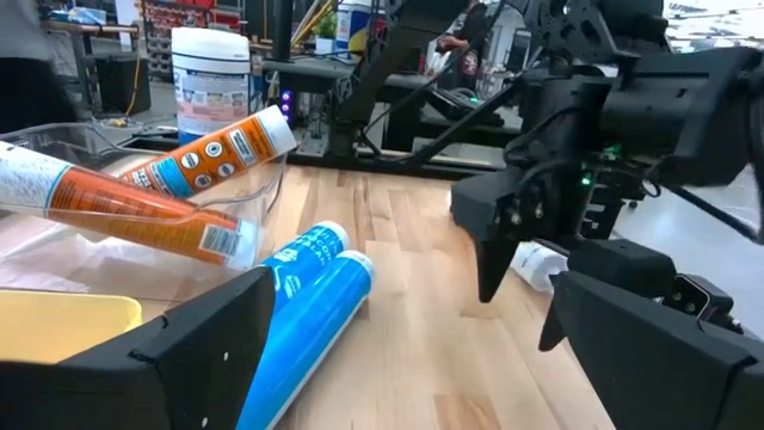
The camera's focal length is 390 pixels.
* **the orange label at 195,233 forward distance from tips along the gripper's pointing direction:** 20 cm
* **the orange-and-white caulk tube at 51,190 lateral offset from jaws:** 26 cm to the left
* **the orange label at 195,233 horizontal side vs hand:** Left
